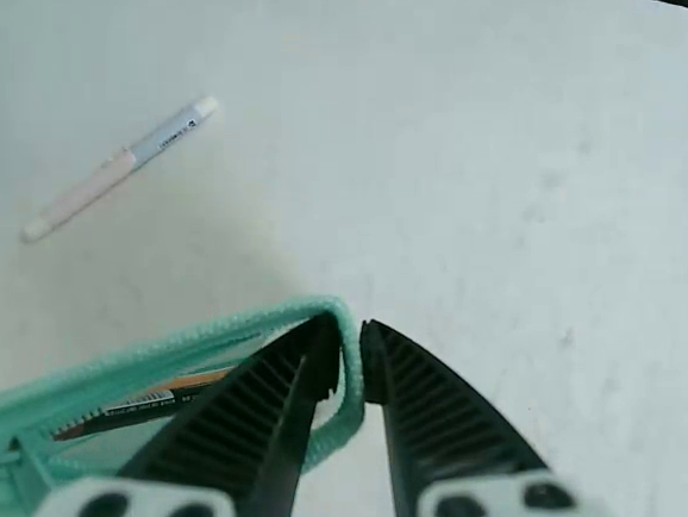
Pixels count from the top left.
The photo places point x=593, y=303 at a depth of 31.4 cm.
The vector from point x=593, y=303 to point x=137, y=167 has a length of 28.9 cm.
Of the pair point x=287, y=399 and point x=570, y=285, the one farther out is point x=570, y=285.
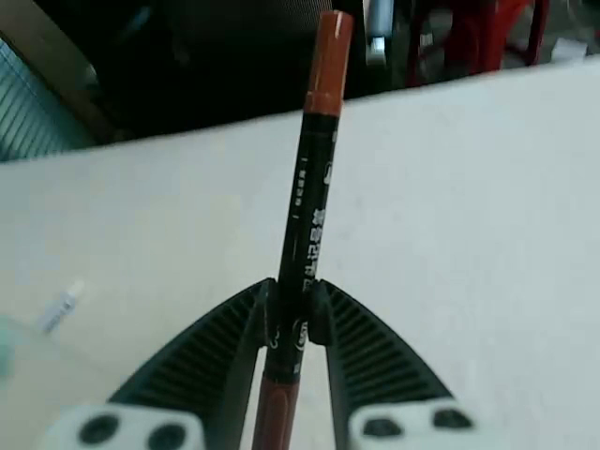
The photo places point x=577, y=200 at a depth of 31.0 cm.
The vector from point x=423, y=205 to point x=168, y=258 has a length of 21.5 cm.
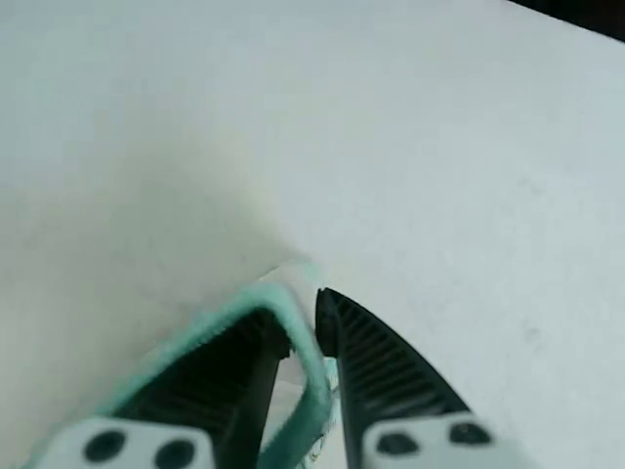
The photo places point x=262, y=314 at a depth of 12.4 cm.
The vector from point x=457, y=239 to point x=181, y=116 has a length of 21.1 cm.
